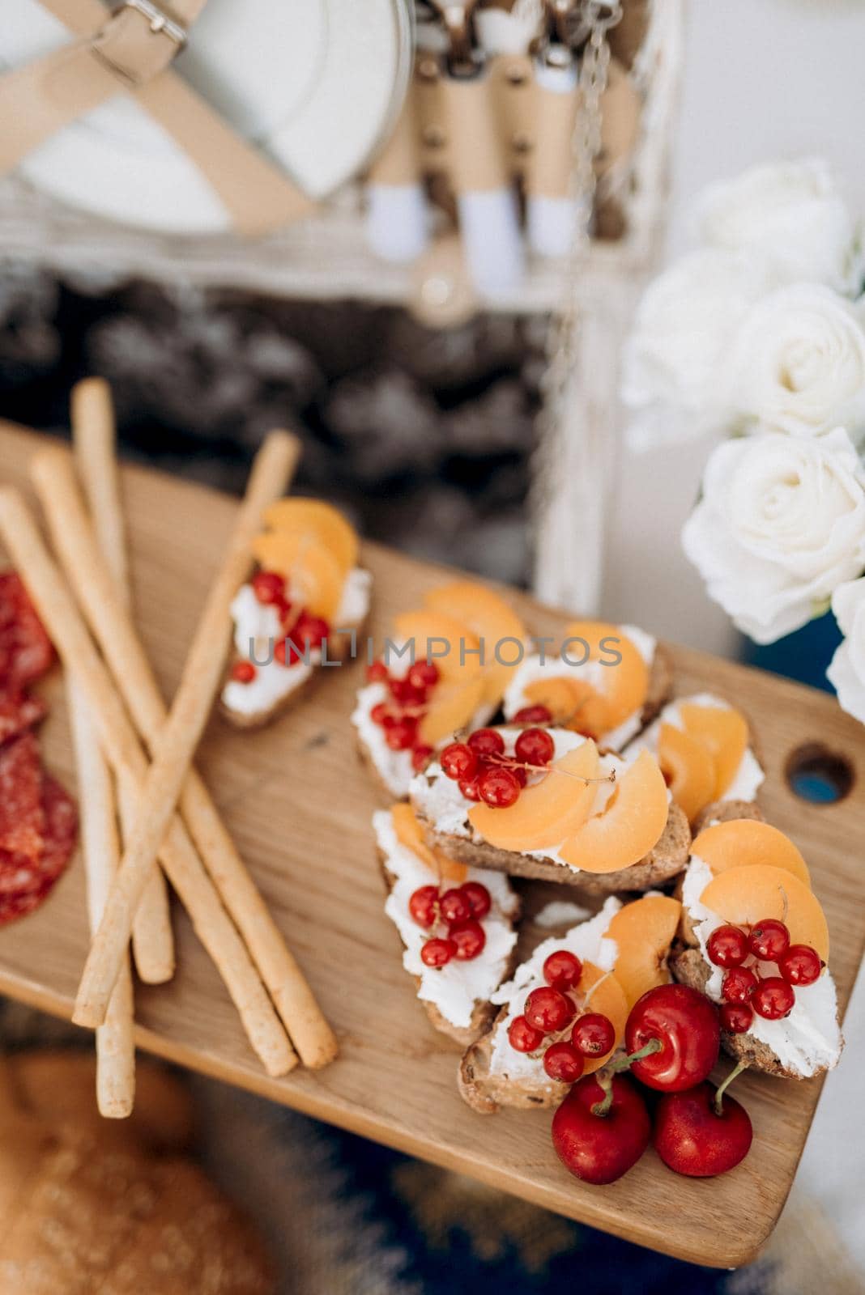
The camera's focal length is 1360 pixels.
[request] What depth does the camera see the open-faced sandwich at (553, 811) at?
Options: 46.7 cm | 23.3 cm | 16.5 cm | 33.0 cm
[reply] 33.0 cm
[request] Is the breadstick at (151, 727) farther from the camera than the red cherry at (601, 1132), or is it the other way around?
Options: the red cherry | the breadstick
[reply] the breadstick
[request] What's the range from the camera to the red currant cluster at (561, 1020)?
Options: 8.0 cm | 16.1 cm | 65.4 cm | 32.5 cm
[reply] 32.5 cm
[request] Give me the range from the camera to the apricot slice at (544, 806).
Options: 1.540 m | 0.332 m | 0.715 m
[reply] 0.332 m
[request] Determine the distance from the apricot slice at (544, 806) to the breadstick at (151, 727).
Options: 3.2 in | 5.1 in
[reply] 5.1 in
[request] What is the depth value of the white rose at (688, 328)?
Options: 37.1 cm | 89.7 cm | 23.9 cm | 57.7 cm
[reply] 37.1 cm
